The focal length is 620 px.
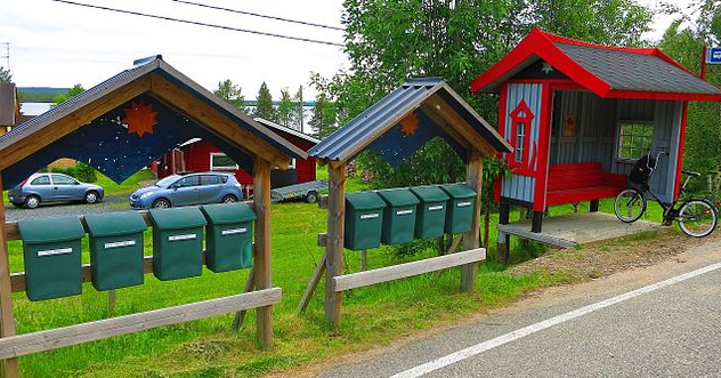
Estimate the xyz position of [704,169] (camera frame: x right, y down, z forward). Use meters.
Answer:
(9.11, -0.51, 16.58)

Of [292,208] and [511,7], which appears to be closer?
[511,7]

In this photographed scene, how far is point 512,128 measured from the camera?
35.1 ft

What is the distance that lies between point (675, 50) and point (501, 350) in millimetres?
25759

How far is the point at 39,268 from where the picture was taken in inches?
179

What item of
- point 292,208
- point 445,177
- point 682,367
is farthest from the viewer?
point 292,208

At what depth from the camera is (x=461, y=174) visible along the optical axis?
36.1ft

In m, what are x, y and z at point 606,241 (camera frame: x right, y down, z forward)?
(4.18, 0.89, 10.64)

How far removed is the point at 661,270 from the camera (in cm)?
873

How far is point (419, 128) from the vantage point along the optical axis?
22.6 feet

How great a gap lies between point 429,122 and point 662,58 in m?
7.96

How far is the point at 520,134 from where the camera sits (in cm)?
1061

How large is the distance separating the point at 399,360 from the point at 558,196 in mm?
6593

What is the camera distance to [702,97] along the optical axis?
36.6ft

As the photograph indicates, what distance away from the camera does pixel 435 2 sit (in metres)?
10.6

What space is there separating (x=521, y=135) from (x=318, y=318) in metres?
5.70

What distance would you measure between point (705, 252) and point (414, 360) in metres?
6.56

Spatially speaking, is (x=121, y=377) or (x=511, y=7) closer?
(x=121, y=377)

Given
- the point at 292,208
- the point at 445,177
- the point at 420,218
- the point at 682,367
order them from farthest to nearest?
the point at 292,208 > the point at 445,177 > the point at 420,218 > the point at 682,367

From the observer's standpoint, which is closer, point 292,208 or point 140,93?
point 140,93

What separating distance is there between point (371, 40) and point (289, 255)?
18.8 ft

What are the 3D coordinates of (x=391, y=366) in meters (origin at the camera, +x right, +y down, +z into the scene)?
(0.27, 1.51, 5.34)

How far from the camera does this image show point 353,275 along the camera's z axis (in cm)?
606
